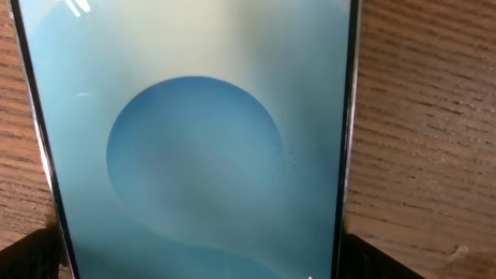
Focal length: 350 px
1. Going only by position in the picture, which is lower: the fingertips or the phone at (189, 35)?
the fingertips
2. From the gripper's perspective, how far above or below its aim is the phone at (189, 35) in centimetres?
up 5.7
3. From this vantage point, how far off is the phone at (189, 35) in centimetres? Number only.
7.3
